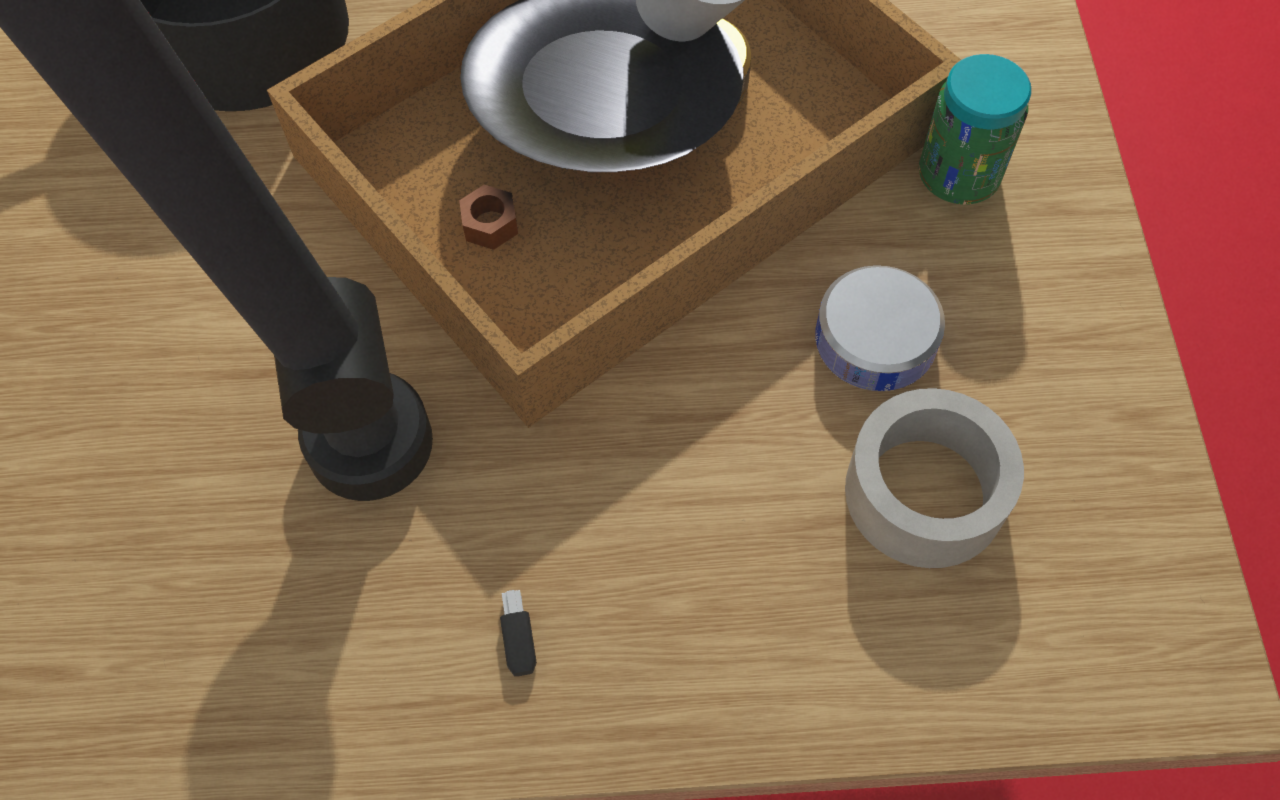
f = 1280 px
- Camera-wise, the nut @ (485, 204) or pixel (868, 483), which is closer?
- Pixel (868, 483).
- In three-dimensional space, how far apart are the jar @ (975, 128) and the plug @ (517, 635)?
- 45.9cm.
- what is distance of the jar @ (975, 128) to the camera
- 87.7cm.
- If I'm looking through this camera, how far away is the plug @ (517, 635)?
- 79.1cm.
- Which of these is closer to the viewer: pixel (318, 425) or pixel (754, 3)?
- Pixel (318, 425).
- How far off is pixel (139, 213) from the nut @ (485, 204)?
- 26.1cm.
